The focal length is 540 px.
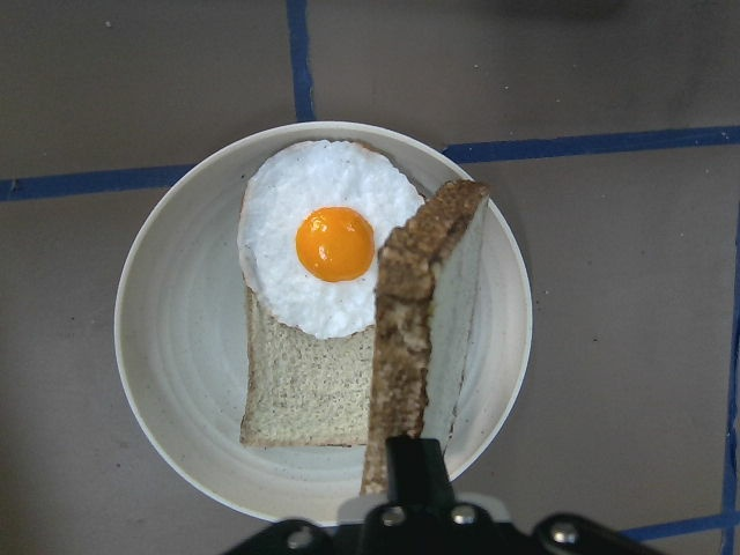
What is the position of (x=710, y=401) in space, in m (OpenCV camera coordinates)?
(0.203, 0.075, 0.321)

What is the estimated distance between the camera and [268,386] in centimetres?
26.5

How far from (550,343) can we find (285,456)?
0.158 meters

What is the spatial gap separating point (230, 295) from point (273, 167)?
0.229 ft

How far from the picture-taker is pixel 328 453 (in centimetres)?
28.8

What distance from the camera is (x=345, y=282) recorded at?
9.84 inches

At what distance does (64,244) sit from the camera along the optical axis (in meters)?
0.260

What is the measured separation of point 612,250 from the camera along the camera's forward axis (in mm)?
297

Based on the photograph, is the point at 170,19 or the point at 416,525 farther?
the point at 170,19

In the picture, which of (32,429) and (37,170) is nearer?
(37,170)

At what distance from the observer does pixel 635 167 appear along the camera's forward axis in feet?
0.953

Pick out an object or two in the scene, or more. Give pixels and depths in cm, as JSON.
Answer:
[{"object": "egg-topped slice", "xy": [308, 393], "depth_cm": 26.8}, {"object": "plate", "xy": [156, 348], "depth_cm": 25.8}, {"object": "bread", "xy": [424, 324], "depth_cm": 15.9}]

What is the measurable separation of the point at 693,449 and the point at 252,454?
0.261 meters

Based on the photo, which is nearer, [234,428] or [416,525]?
[416,525]

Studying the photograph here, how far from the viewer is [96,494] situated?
0.930 feet

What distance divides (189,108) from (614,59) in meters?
0.217

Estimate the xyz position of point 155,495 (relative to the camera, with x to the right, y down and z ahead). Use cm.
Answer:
(-11.6, 11.7, 28.8)

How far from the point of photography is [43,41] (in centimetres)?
24.4
